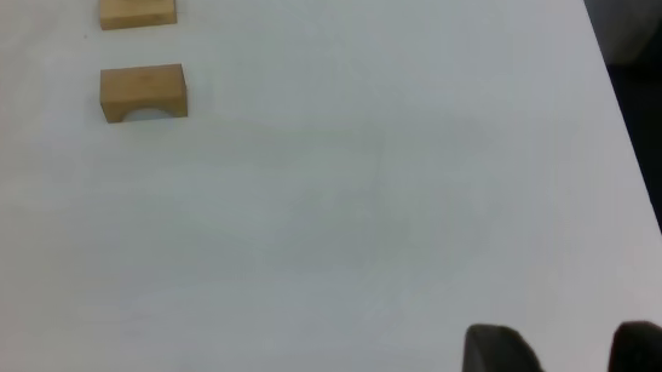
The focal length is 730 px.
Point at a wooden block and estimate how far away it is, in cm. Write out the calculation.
Position in the image: (149, 5)
Opposite edges: (99, 11), (174, 4)
Size in pixels = √((174 - 99)² + (11 - 4)²) = 75 px
Physical size ≈ 6.4 cm
Depth = focal length · physical size / size in pixels = 730 · 6.4 / 75 = 62.3 cm
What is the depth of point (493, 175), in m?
0.569
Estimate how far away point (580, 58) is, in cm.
62.5
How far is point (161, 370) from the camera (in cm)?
49.4
